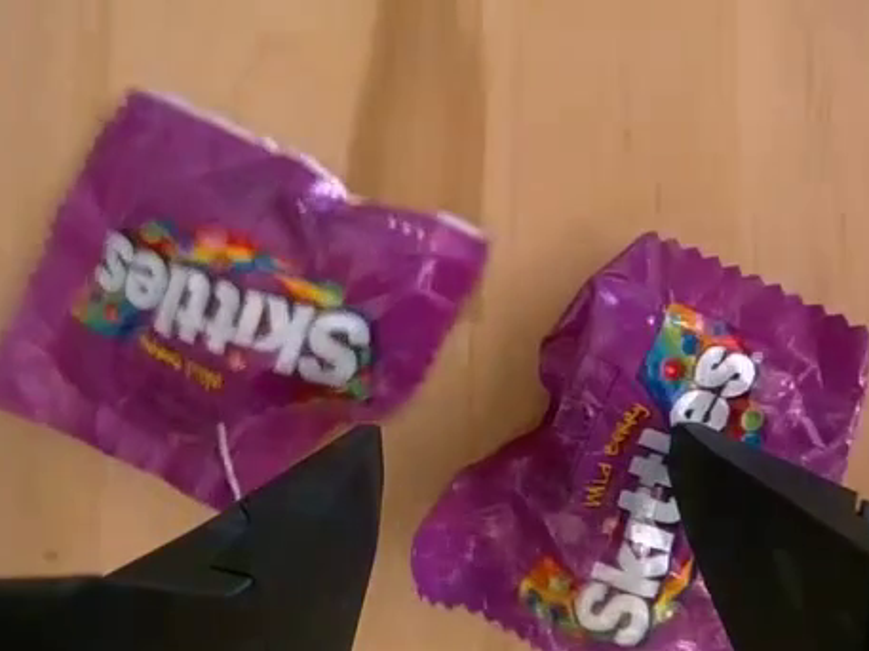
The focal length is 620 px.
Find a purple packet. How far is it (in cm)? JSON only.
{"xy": [242, 303], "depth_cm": 11.7}
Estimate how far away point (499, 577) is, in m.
0.116
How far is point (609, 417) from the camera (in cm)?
10.9
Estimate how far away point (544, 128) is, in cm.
12.3
